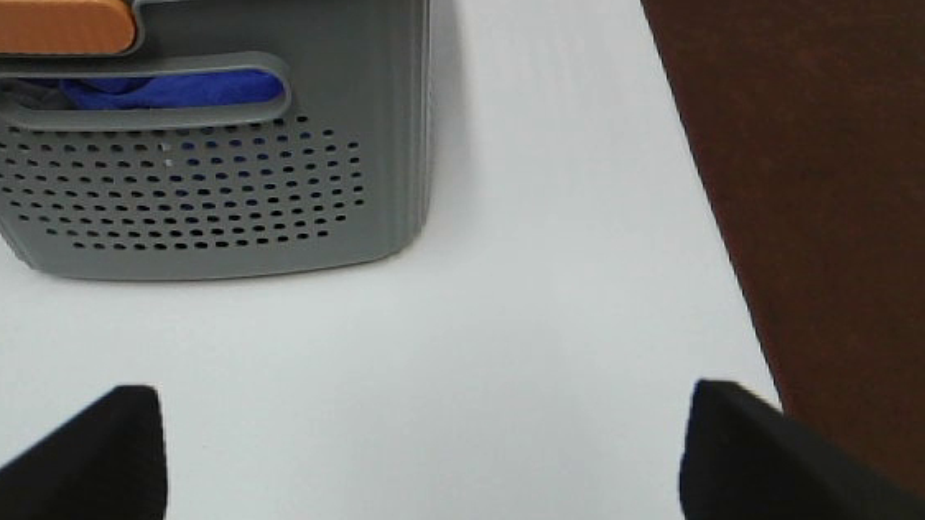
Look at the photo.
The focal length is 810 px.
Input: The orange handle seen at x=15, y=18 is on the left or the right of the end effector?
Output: left
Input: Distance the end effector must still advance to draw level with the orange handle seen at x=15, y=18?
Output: approx. 20.2 centimeters
